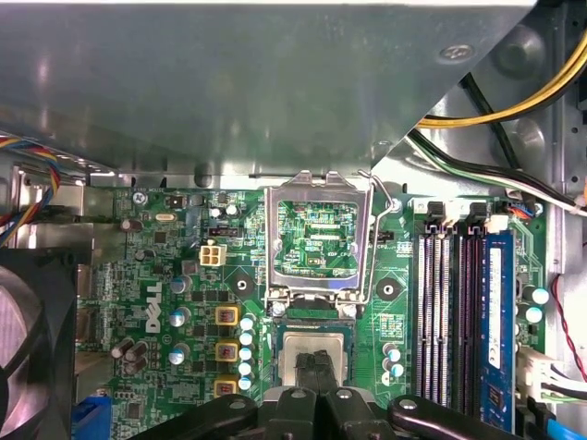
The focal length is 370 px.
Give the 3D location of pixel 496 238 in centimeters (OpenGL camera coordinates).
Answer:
(9.3, -0.9, -16.6)

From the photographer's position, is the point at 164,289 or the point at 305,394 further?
the point at 164,289

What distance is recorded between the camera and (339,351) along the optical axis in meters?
0.181

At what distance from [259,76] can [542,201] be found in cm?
17.6

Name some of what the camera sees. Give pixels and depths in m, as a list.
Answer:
- cpu [314,344]: 0.181 m
- black fan [24,350]: 0.130 m
- grey metal box [227,82]: 0.078 m
- green motherboard [196,275]: 0.191 m

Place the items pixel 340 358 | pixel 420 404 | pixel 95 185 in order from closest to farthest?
pixel 420 404
pixel 340 358
pixel 95 185

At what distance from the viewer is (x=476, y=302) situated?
179 millimetres

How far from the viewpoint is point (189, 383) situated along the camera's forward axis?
0.188 m

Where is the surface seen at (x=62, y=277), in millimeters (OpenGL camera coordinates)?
(-85, -21, -134)

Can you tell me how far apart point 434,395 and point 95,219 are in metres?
0.191

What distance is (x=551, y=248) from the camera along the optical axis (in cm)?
19.2

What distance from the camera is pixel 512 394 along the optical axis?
15.0 centimetres

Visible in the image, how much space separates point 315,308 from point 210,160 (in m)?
0.089

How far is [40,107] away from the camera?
97 millimetres

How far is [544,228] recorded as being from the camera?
0.186 meters

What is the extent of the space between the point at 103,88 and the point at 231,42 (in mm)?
39

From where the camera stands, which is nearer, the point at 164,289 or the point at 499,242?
the point at 499,242

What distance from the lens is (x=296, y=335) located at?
0.598ft
